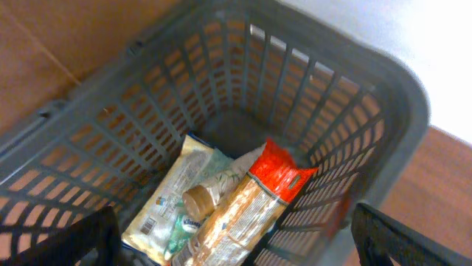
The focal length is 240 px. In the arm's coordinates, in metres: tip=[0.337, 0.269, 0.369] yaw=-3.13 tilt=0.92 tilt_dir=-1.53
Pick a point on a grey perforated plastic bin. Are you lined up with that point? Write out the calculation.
Grey perforated plastic bin: at (240, 55)
Going straight down, the gripper lands at: (241, 242)
Gap right in the image ≈ -0.002 m
Gap up in the image ≈ 0.250 m
Image right, in the arm's axes = (cos(yaw), sin(yaw)) = (cos(-3.13), sin(-3.13)) = (-1.000, -0.012)
Image up, in the arm's axes = (-sin(yaw), cos(yaw)) = (0.012, -1.000)
Move = gap right · image right + gap up · image up = -0.002 · (-1.000, -0.012) + 0.250 · (0.012, -1.000) = (0.005, -0.250) m
New position = tip + move = (0.337, 0.269) + (0.005, -0.250) = (0.342, 0.019) m
Length of the move = √(0.005² + (-0.250)²) = 0.250 m
Lined up (within 0.02 m)? 0.250 ≥ 0.02, so no
